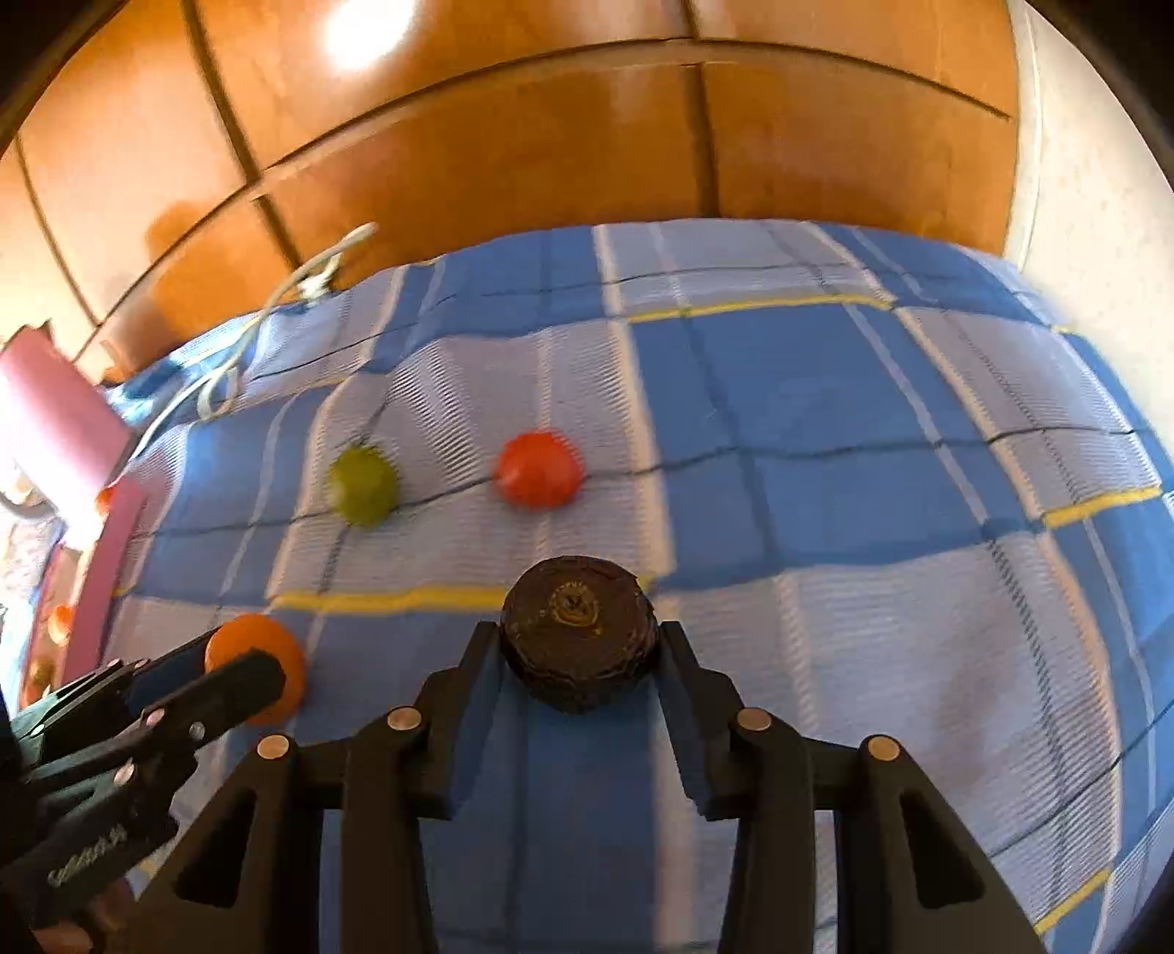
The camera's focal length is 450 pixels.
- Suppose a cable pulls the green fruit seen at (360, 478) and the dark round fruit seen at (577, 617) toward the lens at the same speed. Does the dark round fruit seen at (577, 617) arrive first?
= yes
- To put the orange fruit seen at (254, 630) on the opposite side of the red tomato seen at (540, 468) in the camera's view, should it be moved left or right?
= right
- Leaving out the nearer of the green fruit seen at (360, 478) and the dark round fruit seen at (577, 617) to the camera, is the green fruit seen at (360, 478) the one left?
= yes
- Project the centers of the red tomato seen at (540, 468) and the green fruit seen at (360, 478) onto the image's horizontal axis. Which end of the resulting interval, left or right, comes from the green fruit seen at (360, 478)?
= left
